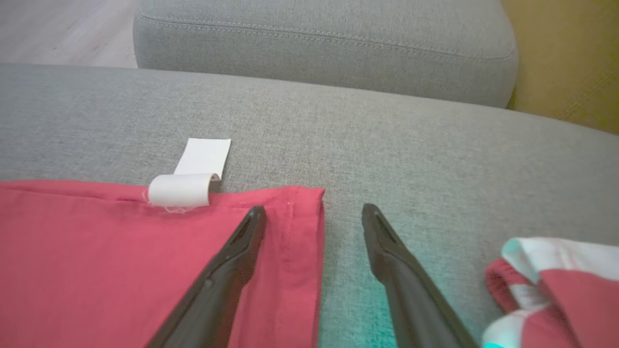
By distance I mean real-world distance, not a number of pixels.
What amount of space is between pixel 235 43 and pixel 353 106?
21.0 cm

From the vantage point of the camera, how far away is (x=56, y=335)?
83 millimetres

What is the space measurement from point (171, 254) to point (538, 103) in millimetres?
453

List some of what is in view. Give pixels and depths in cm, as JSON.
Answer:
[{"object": "crumpled red-and-white cloth", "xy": [556, 285], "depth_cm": 7.3}]

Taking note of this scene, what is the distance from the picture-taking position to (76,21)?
88.7cm

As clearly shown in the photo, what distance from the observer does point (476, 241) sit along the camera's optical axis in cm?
11.9

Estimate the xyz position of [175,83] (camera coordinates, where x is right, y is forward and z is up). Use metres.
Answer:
(-0.106, 0.185, 0.087)

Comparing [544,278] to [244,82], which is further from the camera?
[244,82]

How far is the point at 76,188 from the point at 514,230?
22.8 centimetres

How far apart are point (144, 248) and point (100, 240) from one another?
0.069 feet

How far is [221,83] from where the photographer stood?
19.0 centimetres

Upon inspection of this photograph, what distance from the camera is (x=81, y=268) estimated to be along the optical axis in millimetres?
96

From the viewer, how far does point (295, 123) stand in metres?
0.161

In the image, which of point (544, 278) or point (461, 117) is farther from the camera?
point (461, 117)

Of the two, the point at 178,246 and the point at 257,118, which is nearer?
the point at 178,246

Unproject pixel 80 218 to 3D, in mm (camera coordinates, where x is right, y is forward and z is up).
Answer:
(-107, 108, -12)

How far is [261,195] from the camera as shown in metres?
0.116

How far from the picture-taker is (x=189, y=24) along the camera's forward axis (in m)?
0.292
